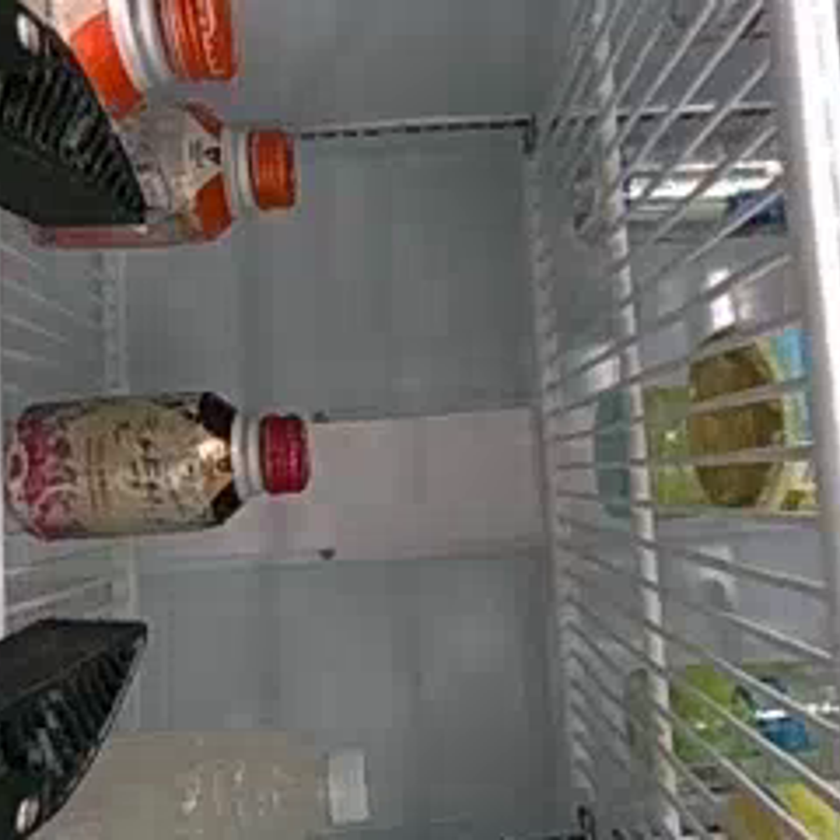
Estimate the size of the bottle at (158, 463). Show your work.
Real size ≈ 12.8 cm
Opposite edges: (10, 471), (307, 456)
Size in pixels = √((307 − 10)² + (471 − 456)²) = 297 px
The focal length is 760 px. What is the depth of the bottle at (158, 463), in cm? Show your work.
Depth = focal length × real size ÷ size in pixels = 760 × 12.8 ÷ 297 = 32.8 cm
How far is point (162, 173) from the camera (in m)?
0.34
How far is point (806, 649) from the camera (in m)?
0.19
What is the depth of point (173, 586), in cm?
50.1
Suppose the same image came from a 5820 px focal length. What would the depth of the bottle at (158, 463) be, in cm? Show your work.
Depth = focal length × real size ÷ size in pixels = 5820 × 12.8 ÷ 297 = 250.8 cm
